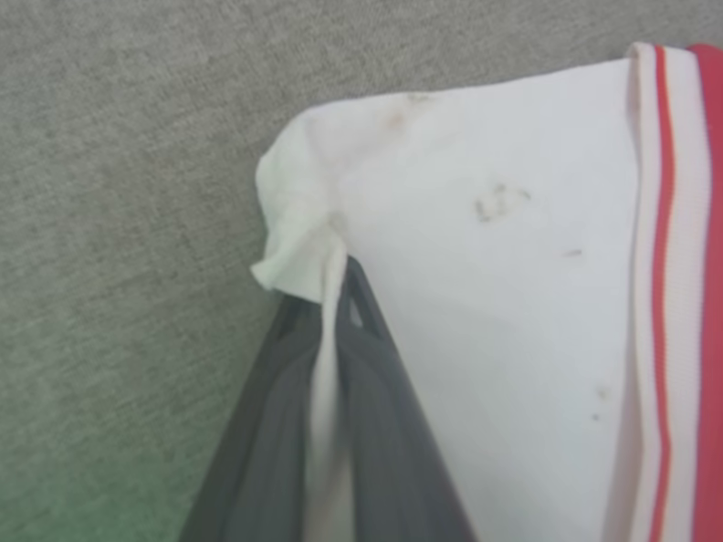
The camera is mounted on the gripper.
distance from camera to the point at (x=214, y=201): 0.085 m
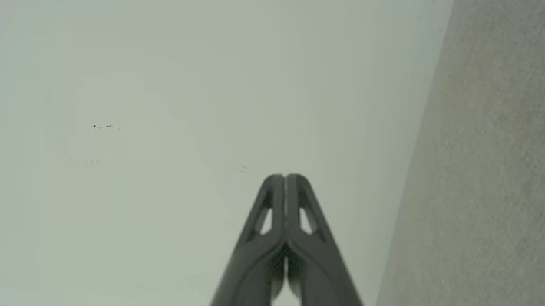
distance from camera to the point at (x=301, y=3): 0.543 m
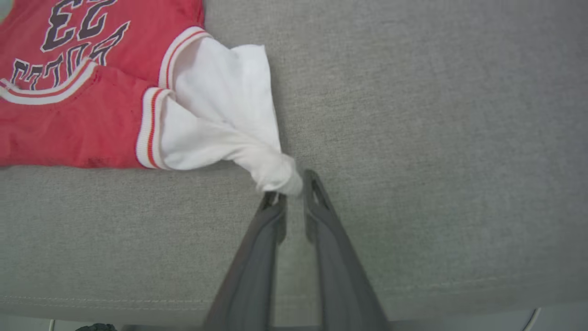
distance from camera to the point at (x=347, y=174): 0.132 m
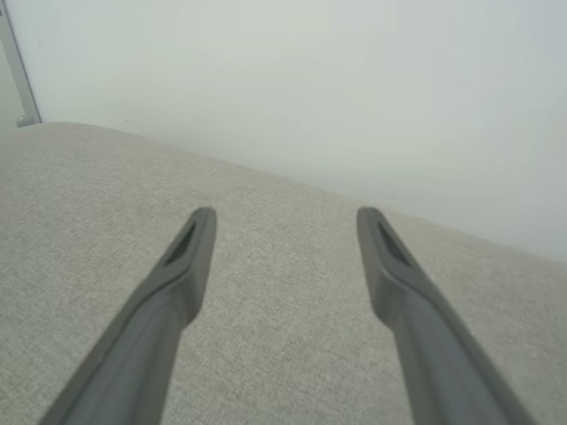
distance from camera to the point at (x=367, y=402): 0.211 m
